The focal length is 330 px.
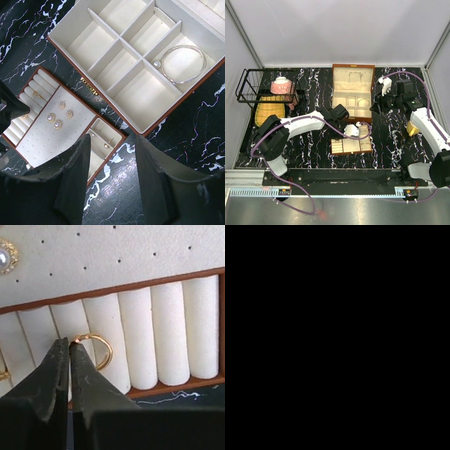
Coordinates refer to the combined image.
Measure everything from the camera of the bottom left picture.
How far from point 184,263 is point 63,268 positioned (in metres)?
0.051

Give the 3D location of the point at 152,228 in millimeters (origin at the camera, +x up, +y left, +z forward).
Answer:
(43, -16, 129)

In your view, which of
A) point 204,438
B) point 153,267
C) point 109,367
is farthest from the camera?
point 153,267

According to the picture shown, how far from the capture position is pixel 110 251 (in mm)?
132

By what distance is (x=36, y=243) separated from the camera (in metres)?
0.127

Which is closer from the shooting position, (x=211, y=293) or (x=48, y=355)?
(x=48, y=355)

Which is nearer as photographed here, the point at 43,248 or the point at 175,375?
the point at 43,248

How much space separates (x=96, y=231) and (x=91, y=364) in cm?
5.3

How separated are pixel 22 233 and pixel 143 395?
7.9 centimetres

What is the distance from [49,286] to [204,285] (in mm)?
68

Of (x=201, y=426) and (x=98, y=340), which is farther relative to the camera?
(x=98, y=340)

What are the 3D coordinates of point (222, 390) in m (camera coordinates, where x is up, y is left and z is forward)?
(-0.032, -0.066, 0.210)

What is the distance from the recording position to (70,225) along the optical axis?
0.124 meters

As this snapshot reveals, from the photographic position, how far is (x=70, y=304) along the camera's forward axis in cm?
14.3

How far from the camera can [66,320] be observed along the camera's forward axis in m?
0.148

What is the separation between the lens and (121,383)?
95 millimetres

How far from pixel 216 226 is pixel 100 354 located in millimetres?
69

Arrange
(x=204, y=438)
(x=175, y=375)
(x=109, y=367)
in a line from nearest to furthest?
1. (x=204, y=438)
2. (x=109, y=367)
3. (x=175, y=375)

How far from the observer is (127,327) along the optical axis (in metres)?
0.155

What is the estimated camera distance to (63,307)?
0.472 feet

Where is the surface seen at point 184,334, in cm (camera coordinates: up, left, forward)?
(0.2, -3.4, 16.0)

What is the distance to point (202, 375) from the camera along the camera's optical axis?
6.86 inches

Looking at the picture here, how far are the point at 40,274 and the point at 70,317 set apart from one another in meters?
0.025
